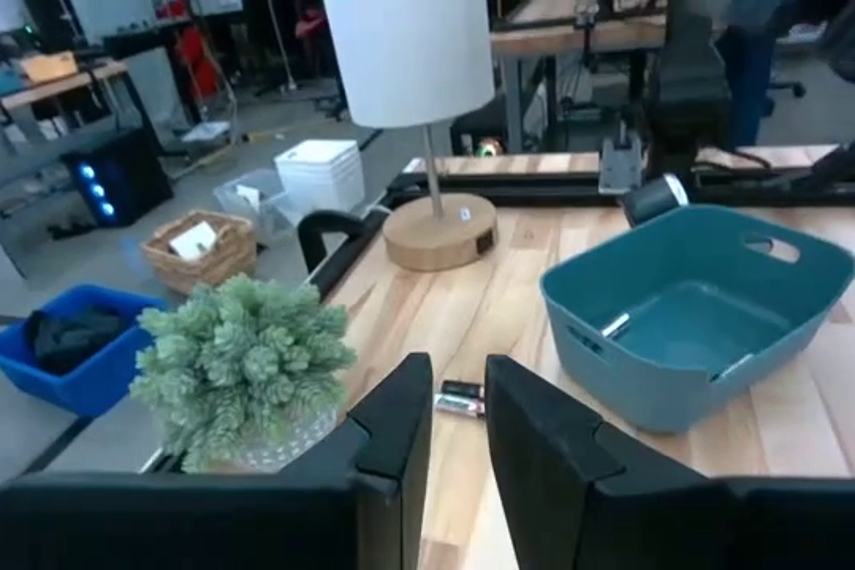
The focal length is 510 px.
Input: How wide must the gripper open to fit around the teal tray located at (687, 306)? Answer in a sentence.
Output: From the image, the width of the teal tray located at (687, 306) is estimated at 21.0 cm.
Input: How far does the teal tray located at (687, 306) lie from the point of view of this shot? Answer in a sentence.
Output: Along the camera's viewing axis, the teal tray located at (687, 306) is 45.8 cm out.
